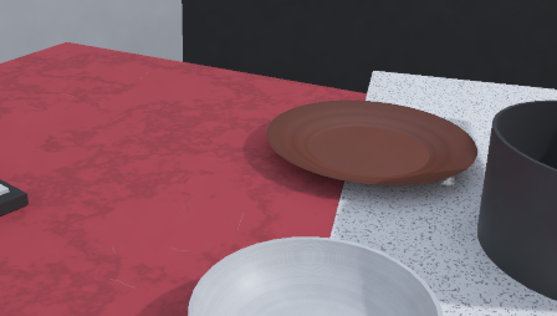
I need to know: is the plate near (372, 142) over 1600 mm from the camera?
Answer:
No
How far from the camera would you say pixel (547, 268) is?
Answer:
437 mm
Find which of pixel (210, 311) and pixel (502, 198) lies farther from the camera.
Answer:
Pixel (502, 198)
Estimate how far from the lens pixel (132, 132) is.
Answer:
681 mm
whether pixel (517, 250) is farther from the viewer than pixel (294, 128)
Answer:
No
